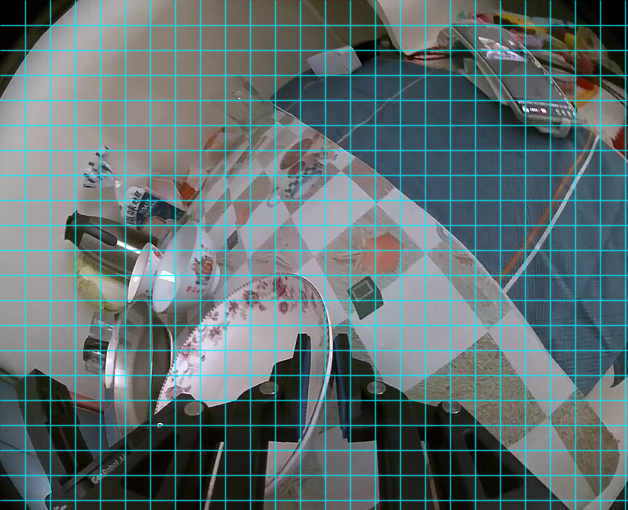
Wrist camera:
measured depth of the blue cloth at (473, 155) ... 0.150 m
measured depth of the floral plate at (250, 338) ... 0.188 m
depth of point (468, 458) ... 0.037 m
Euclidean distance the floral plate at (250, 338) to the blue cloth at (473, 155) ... 0.233 m
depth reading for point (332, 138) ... 0.262 m
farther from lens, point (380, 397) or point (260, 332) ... Point (260, 332)
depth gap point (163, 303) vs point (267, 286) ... 0.072 m
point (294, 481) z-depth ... 0.118 m
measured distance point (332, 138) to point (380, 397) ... 0.266 m
